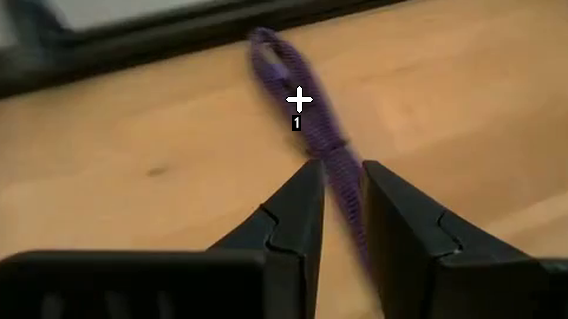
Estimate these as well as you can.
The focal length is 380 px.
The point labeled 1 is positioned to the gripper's left.
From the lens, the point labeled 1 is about 21 cm away.
